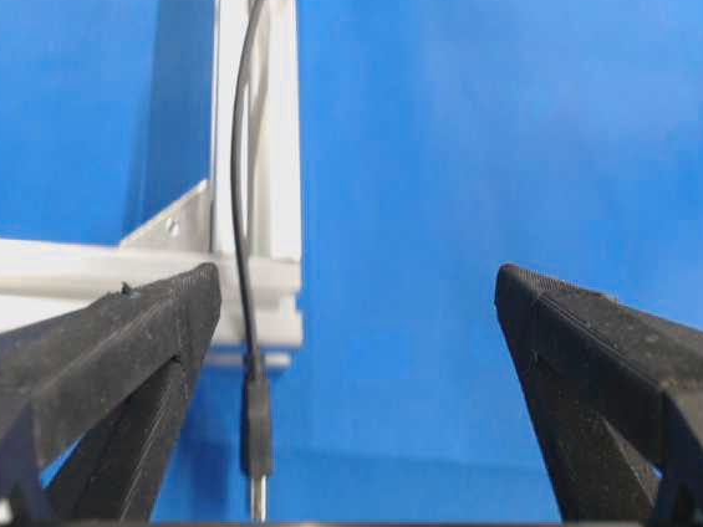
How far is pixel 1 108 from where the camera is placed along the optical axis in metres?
0.291

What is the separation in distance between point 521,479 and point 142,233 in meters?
0.159

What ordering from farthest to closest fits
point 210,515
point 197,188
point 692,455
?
point 197,188 → point 210,515 → point 692,455

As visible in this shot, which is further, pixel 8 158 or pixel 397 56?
pixel 397 56

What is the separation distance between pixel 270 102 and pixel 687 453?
239 millimetres

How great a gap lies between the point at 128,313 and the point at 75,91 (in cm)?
21.7

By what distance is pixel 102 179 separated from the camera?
0.290 meters

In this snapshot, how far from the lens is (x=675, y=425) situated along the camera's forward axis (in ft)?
0.274

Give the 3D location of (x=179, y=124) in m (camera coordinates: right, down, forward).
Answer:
(-0.068, -0.055, 0.311)

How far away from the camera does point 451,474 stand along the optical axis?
0.917 feet

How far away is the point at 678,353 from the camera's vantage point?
3.80 inches

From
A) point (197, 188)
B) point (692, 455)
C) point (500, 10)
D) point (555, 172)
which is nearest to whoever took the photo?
point (692, 455)

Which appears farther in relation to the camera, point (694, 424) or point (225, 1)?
point (225, 1)

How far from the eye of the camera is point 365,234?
313mm

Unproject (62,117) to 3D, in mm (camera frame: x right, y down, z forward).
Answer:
(-109, -55, 297)

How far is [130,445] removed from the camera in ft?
0.397

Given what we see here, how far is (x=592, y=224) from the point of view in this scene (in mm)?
350

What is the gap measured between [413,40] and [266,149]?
11.8 cm

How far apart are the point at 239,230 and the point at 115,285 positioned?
4.3cm

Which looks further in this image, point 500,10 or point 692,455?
point 500,10

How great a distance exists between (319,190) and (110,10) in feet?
0.379

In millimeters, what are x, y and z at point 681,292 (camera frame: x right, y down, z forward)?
(145, 13, 348)

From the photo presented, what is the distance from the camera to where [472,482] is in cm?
28.0
